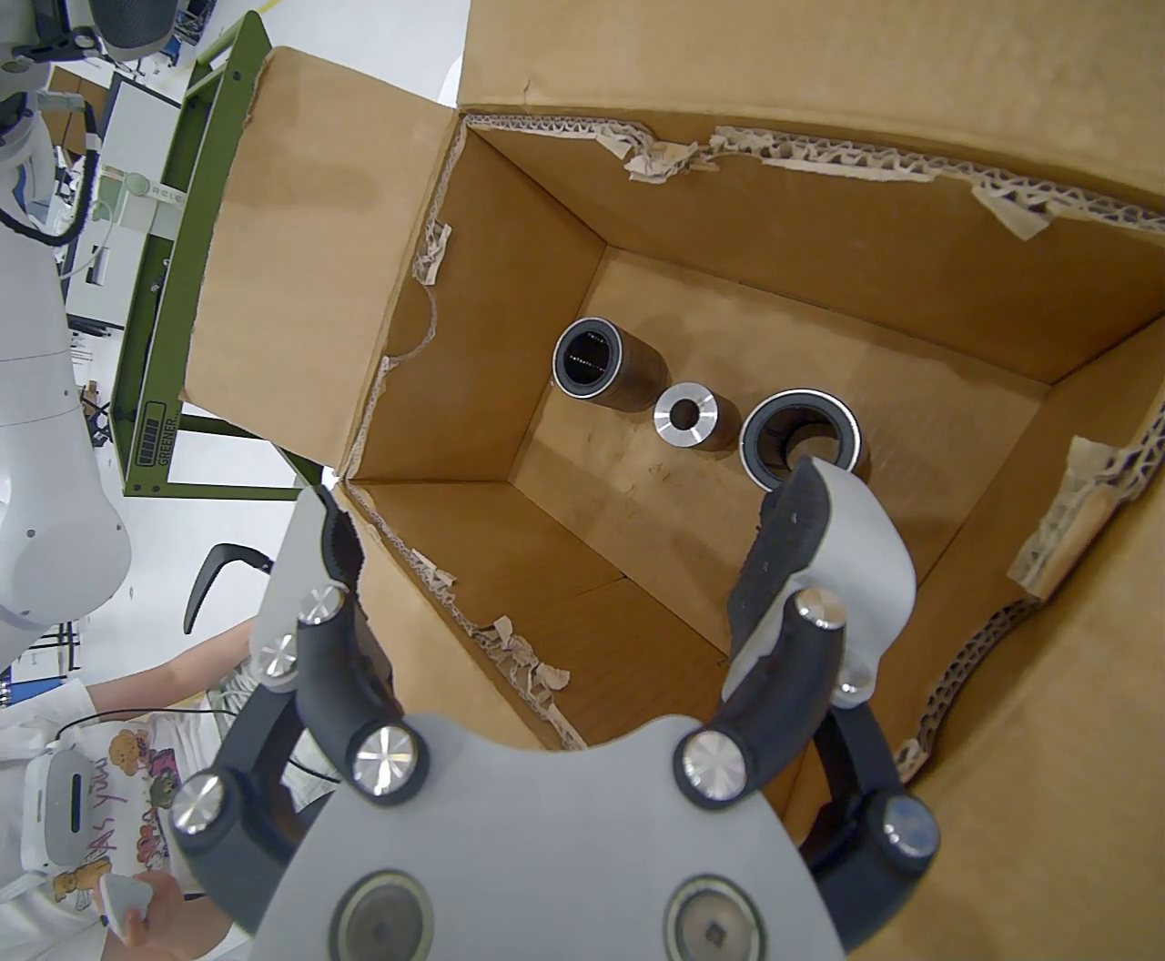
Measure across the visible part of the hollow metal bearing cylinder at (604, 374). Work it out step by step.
Physical size: about 4.6 cm
Edges: (589, 400), (629, 334)
Apparent size = sqrt((629 - 589)^2 + (400 - 334)^2) = 77 px
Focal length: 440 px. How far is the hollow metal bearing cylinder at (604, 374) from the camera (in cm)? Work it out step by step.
Depth = focal length * physical size / apparent size = 440 * 4.6 / 77 = 26.3 cm
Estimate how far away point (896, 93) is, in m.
0.103
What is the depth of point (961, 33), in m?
0.090
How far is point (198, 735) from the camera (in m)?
0.671
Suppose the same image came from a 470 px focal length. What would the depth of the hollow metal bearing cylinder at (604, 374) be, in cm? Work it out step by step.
Depth = focal length * physical size / apparent size = 470 * 4.6 / 77 = 28.1 cm
